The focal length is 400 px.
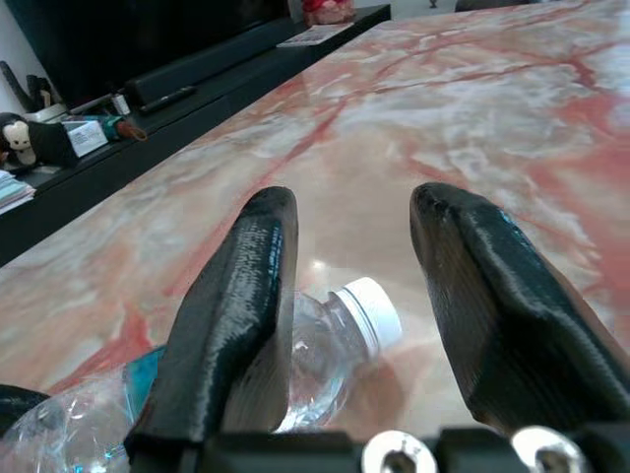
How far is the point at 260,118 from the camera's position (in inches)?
17.84

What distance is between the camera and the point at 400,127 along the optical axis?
0.347 metres

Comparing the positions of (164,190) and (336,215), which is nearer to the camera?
(336,215)

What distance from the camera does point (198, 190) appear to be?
1.121 feet

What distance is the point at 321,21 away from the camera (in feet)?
5.270

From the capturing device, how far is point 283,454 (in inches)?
1.98

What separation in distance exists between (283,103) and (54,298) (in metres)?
0.320

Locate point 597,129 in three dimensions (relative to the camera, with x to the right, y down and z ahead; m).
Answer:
(0.199, -0.071, 0.278)

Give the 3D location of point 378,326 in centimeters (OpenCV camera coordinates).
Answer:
(2.3, 3.4, 14.5)

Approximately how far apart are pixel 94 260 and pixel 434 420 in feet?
0.837

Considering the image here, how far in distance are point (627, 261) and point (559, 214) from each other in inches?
1.69

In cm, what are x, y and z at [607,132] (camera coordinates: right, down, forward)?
(20.2, -6.8, 27.2)

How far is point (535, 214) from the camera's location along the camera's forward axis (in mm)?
222

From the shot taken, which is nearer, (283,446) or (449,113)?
(283,446)

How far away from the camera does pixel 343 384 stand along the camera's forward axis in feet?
0.484

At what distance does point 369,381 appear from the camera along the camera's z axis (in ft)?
0.526

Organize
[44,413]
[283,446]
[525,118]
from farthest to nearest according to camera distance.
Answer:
[525,118], [44,413], [283,446]

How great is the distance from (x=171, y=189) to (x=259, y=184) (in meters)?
0.088

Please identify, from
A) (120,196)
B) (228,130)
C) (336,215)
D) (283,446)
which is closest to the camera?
(283,446)

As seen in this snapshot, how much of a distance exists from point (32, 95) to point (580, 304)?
1.387 meters

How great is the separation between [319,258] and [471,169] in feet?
0.410

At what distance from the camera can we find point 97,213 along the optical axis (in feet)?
1.170

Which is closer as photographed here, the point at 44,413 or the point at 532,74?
the point at 44,413
